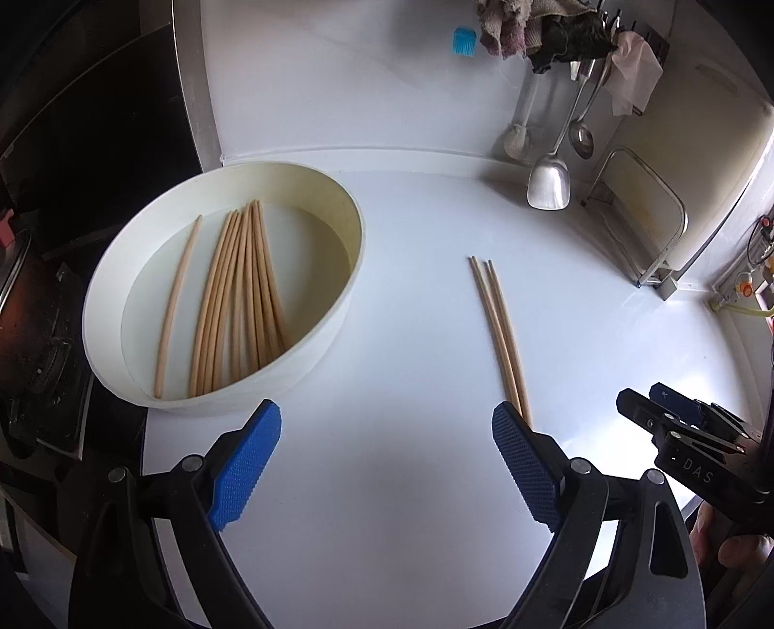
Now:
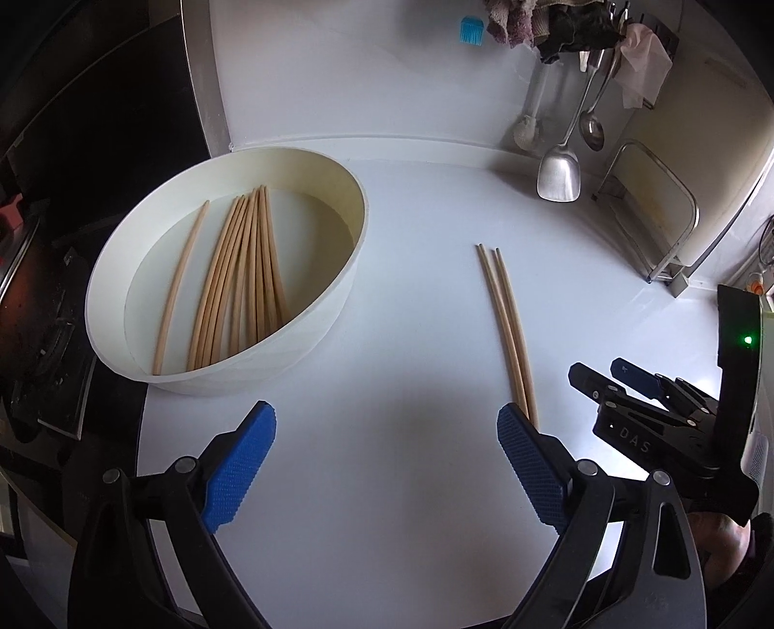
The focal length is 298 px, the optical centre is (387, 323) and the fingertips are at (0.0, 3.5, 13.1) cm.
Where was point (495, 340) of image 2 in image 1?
[489, 350]
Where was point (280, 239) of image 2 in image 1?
[276, 256]
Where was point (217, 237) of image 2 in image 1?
[212, 254]
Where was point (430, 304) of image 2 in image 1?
[426, 319]
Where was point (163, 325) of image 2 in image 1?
[161, 346]
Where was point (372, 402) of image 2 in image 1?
[373, 416]
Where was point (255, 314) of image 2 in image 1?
[255, 336]
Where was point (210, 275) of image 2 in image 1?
[207, 294]
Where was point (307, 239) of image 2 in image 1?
[303, 257]
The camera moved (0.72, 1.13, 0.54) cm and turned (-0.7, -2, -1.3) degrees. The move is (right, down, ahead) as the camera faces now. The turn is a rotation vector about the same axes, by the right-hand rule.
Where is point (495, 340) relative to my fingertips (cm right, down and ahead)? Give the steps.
Same point in image 1: (489, 350)
Lens distortion: too large to triangulate
Estimated depth: about 26.5 cm
Right of the camera: about 10.1 cm
Down from the camera: about 1.5 cm
From the fingertips = (right, down, depth) - fingertips = (10.1, 1.5, 26.5) - (0.0, 3.5, 13.1) = (10.1, -2.0, 13.4) cm
Between the fingers? no
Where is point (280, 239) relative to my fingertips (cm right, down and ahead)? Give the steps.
Same point in image 1: (276, 256)
Lens distortion: too large to triangulate
Estimated depth: about 27.7 cm
Right of the camera: about -10.7 cm
Down from the camera: about -8.5 cm
From the fingertips = (right, down, depth) - fingertips = (-10.7, -8.5, 27.7) - (0.0, 3.5, 13.1) = (-10.7, -12.0, 14.6) cm
Between the fingers? no
